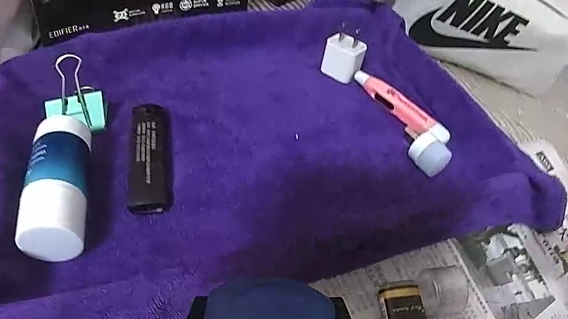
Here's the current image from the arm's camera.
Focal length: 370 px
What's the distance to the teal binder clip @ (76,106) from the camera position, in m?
Looks like 0.209 meters.
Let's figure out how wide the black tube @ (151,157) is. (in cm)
2.4 centimeters, roughly.
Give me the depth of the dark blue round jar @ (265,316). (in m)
About 0.100 meters from the camera.
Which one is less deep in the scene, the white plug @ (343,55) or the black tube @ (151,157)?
The black tube is closer to the camera.
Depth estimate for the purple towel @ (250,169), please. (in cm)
That's 21.3 centimeters.
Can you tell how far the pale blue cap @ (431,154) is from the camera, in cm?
Depth: 21.7 centimeters.
